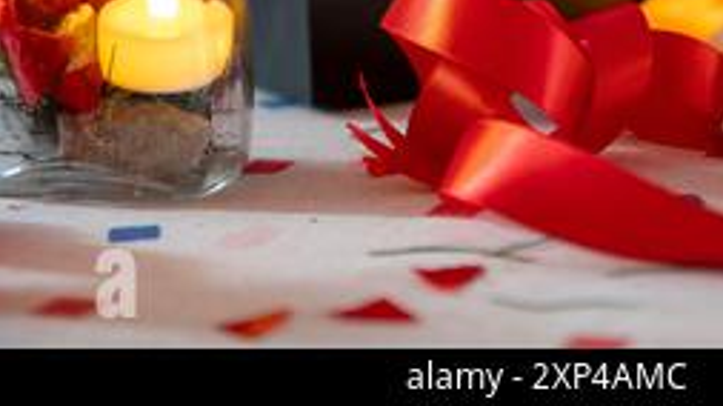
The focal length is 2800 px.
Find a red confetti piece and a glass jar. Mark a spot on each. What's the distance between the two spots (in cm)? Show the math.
Red confetti piece: pixel (375, 313), depth: about 69.0 cm
Glass jar: pixel (112, 1), depth: about 76.5 cm
Gap in the image plane: about 10.7 cm
Depth gap = 76.5 - 69.0 = 7.5 cm
Straight-line distance = sqrt(gap in the image plane^2 + depth gap^2) = sqrt(10.7^2 + 7.5^2) = 13.1 cm
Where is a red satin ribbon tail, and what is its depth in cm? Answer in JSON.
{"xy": [612, 207], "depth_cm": 73.2}
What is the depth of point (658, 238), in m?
0.722
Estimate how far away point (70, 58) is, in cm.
76.3
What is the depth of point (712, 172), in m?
0.804
